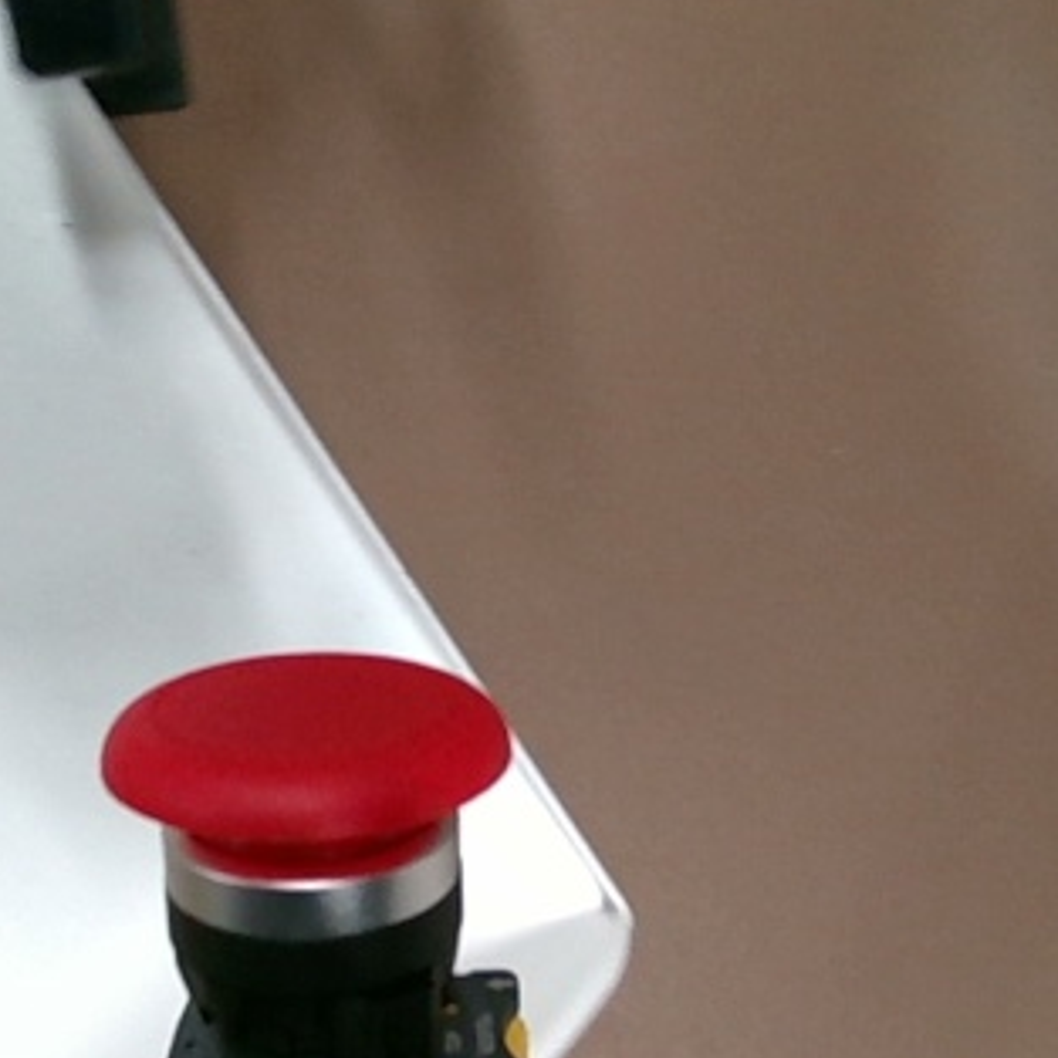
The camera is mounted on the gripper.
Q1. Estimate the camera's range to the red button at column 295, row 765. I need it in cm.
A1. Maybe 12.4 cm.

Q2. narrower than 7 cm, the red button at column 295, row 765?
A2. yes

